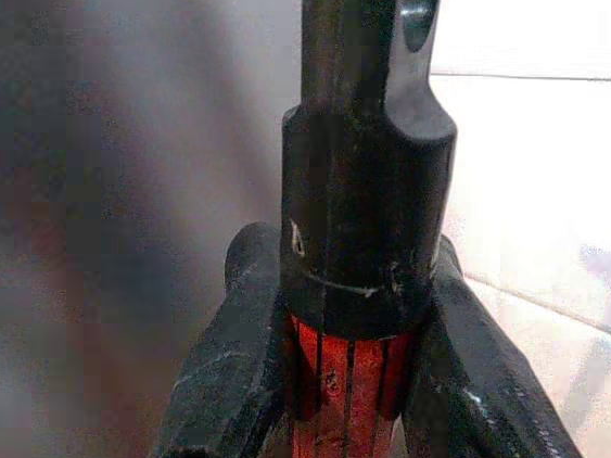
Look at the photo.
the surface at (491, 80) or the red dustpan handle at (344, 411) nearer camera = red dustpan handle at (344, 411)
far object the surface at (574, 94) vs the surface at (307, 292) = surface at (574, 94)
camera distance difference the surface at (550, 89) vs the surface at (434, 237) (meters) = 0.278
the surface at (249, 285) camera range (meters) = 0.076
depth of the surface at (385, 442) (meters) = 0.083
